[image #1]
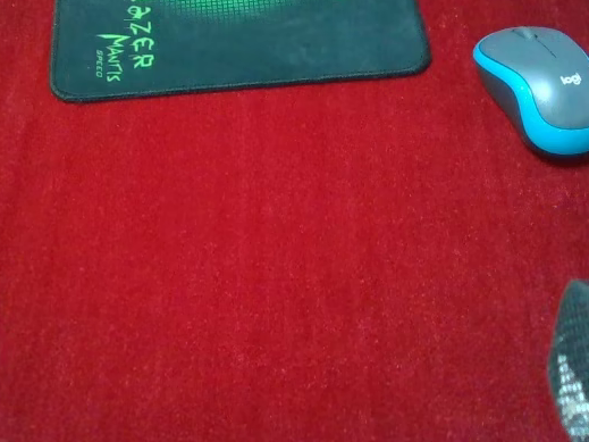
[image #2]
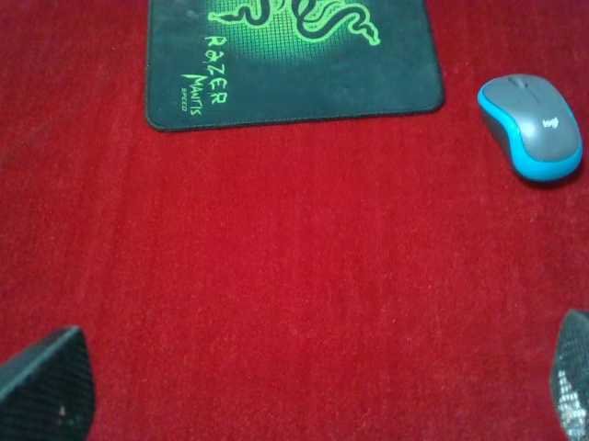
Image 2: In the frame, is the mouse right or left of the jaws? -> right
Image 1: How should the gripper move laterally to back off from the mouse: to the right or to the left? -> left
